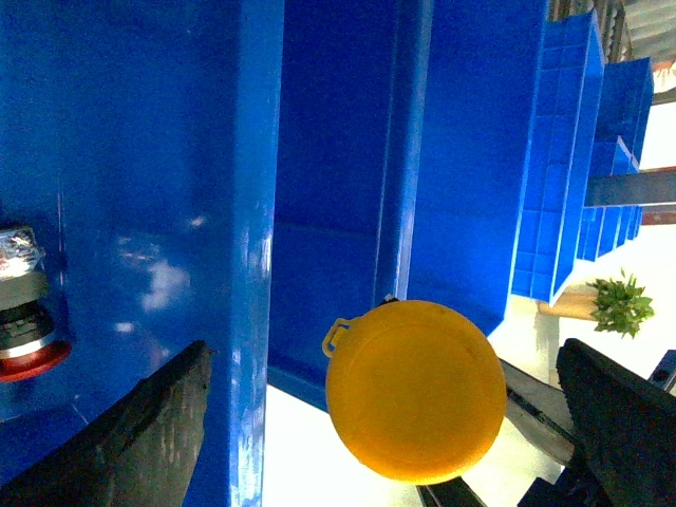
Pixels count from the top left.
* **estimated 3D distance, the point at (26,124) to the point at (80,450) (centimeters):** 23.5
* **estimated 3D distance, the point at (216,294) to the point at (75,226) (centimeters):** 14.8
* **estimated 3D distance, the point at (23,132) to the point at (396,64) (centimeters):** 20.4
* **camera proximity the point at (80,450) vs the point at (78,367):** point at (80,450)
